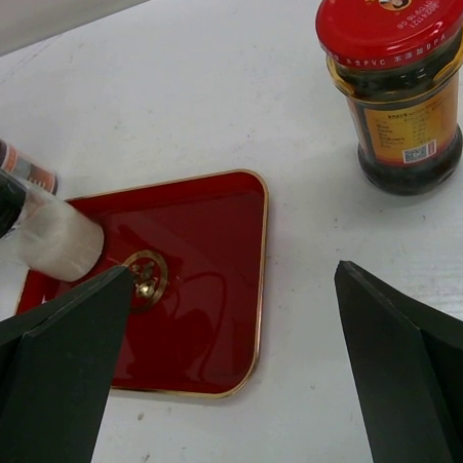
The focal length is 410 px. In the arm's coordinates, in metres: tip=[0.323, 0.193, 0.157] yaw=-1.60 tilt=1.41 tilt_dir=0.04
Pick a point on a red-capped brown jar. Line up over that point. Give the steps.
Red-capped brown jar: at (392, 73)
Where the gripper would land: (329, 347)
Offset right in the picture ≈ 0.073 m
Offset up in the picture ≈ 0.086 m
Picture right, in the arm's axes = (cos(yaw), sin(yaw)) = (cos(-1.60), sin(-1.60)) = (-0.029, -1.000)
Picture up, in the arm's axes = (-sin(yaw), cos(yaw)) = (1.000, -0.029)
Move = offset right × picture right + offset up × picture up = 0.073 × (-0.029, -1.000) + 0.086 × (1.000, -0.029) = (0.084, -0.075) m
Target = tip + move = (0.323, 0.193) + (0.084, -0.075) = (0.407, 0.118) m
Distance to move = √(0.084² + (-0.075)²) = 0.113 m
Lined up before moving (within 0.02 m)? 0.113 ≥ 0.02, so no
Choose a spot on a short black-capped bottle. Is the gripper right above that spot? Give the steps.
Short black-capped bottle: at (29, 227)
Where the gripper would land: (329, 347)
Offset right in the picture ≈ -0.200 m
Offset up in the picture ≈ 0.093 m
Picture right, in the arm's axes = (cos(yaw), sin(yaw)) = (cos(-1.60), sin(-1.60)) = (-0.029, -1.000)
Picture up, in the arm's axes = (-sin(yaw), cos(yaw)) = (1.000, -0.029)
Move = offset right × picture right + offset up × picture up = -0.200 × (-0.029, -1.000) + 0.093 × (1.000, -0.029) = (0.099, 0.197) m
Target = tip + move = (0.323, 0.193) + (0.099, 0.197) = (0.422, 0.390) m
Distance to move = √(0.099² + 0.197²) = 0.220 m
Lined up (within 0.02 m)? 0.220 ≥ 0.02, so no
